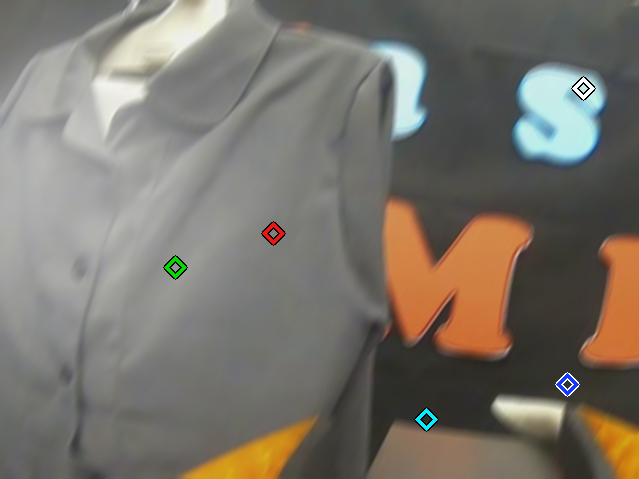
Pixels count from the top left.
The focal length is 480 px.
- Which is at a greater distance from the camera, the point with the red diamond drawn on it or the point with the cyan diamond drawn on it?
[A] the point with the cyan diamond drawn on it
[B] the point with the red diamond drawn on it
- A
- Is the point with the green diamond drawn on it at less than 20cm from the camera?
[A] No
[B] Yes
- A
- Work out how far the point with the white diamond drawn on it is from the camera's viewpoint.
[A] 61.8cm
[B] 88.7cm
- B
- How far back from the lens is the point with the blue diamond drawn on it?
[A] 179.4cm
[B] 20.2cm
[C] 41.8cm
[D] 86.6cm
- D
